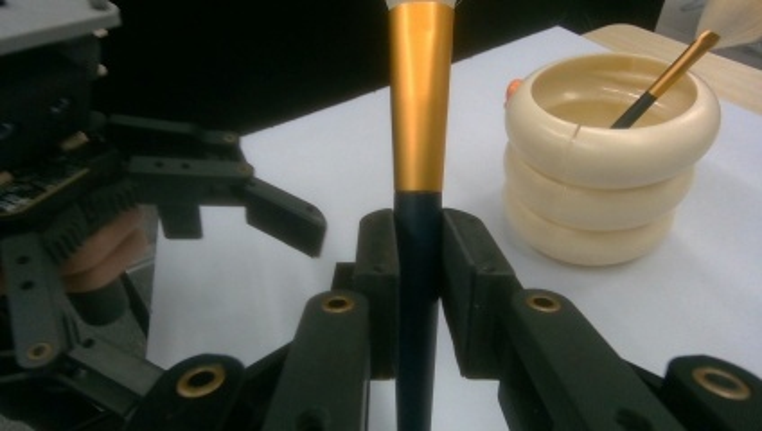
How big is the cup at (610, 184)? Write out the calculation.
Real size ≈ 12.6 cm
Edges: (609, 263), (614, 55)
Apparent size = √((614 - 609)² + (263 - 55)²) = 208 px
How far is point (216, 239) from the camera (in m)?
0.329
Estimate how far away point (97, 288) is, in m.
0.177
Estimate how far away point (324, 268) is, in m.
0.285
